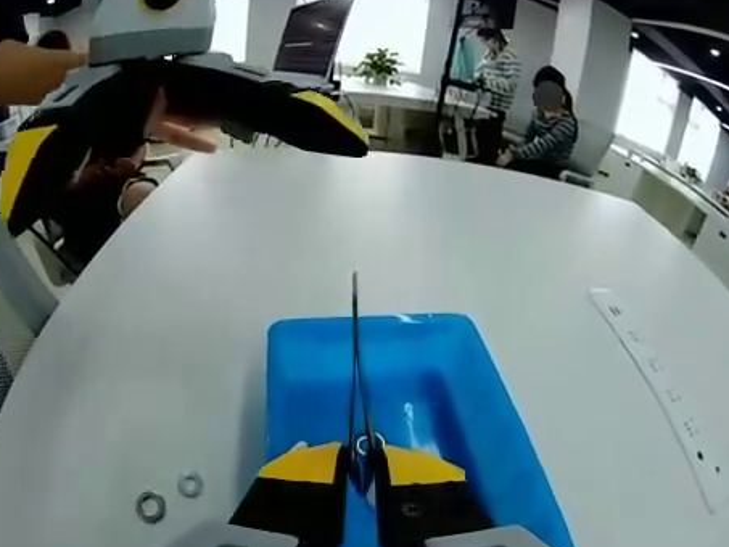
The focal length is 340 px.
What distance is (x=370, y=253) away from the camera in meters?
0.35

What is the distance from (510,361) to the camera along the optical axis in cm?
24.7

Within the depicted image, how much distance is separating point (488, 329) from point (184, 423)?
0.24 metres

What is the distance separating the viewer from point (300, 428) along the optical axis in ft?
0.60

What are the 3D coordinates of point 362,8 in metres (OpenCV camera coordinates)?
(-0.018, -3.200, 3.183)

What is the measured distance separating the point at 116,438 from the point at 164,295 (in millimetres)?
141

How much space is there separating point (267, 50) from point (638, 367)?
15.013ft

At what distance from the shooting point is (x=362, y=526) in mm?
138

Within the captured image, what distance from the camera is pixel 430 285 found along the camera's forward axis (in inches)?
12.44

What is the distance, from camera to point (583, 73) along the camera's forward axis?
9.186 ft

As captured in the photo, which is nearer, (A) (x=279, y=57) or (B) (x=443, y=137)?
(A) (x=279, y=57)

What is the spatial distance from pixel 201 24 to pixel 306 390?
23.4 centimetres

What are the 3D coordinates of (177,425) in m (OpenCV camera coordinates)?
(-0.116, 0.092, 0.172)

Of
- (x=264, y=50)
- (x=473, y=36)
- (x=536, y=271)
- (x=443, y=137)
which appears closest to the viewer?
(x=536, y=271)

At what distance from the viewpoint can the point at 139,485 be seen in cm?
13.3

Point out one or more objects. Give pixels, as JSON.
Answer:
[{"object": "slim grey metal tweezers", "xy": [354, 367]}]

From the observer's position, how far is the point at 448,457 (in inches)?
6.93

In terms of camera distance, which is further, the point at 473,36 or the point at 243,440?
the point at 473,36
